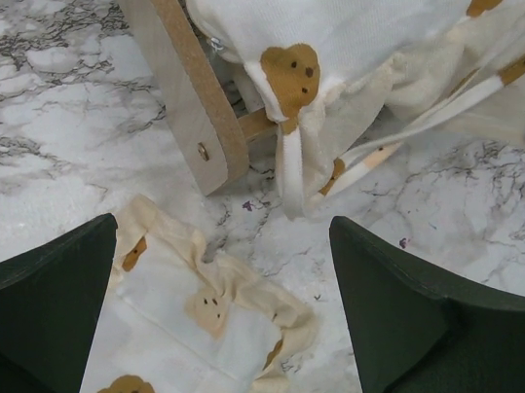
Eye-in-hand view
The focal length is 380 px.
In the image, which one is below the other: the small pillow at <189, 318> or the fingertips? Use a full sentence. The small pillow at <189, 318> appears below the fingertips in the image.
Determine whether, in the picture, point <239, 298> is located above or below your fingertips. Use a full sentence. Point <239, 298> appears below the fingertips in the picture.
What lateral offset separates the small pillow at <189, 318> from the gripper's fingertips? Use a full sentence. Seen from the wrist camera, the small pillow at <189, 318> is offset from the fingertips by 1.1 in to the left.
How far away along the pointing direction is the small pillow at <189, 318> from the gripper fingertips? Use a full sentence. The approach-axis offset between the TCP and the small pillow at <189, 318> is 0.4 in.
